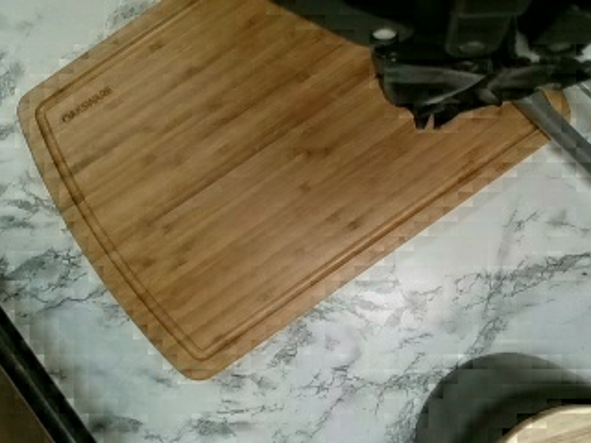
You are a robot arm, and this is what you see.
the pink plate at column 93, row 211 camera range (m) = Not visible.
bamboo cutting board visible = Yes.
